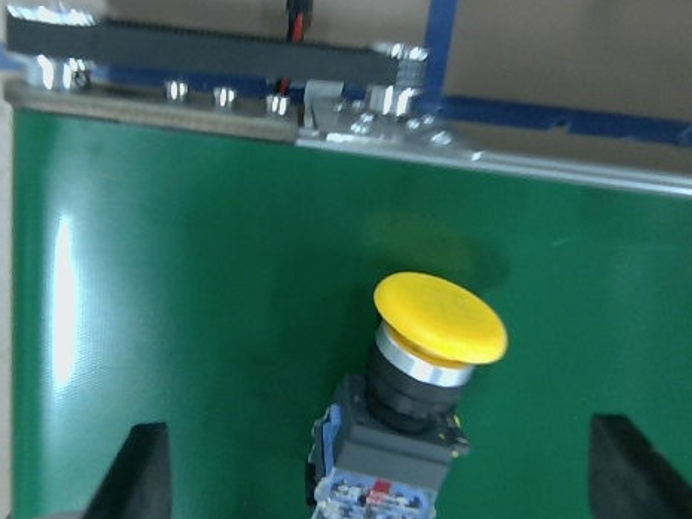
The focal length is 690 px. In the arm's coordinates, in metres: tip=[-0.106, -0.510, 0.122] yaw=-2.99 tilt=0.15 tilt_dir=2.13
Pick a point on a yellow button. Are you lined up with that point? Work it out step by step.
Yellow button: at (429, 310)
Where the gripper would land: (349, 329)
Offset right in the picture ≈ 0.020 m
Offset up in the picture ≈ 0.014 m
Picture right, in the arm's axes = (cos(yaw), sin(yaw)) = (cos(-2.99), sin(-2.99)) = (-0.989, -0.151)
Picture up, in the arm's axes = (-sin(yaw), cos(yaw)) = (0.151, -0.989)
Move = offset right · picture right + offset up · picture up = 0.020 · (-0.989, -0.151) + 0.014 · (0.151, -0.989) = (-0.018, -0.017) m
Goal = tip + move = (-0.106, -0.510) + (-0.018, -0.017) = (-0.124, -0.527) m
Length of the move = √((-0.018)² + (-0.017)²) = 0.025 m
Lined up (within 0.02 m)? 0.025 ≥ 0.02, so no
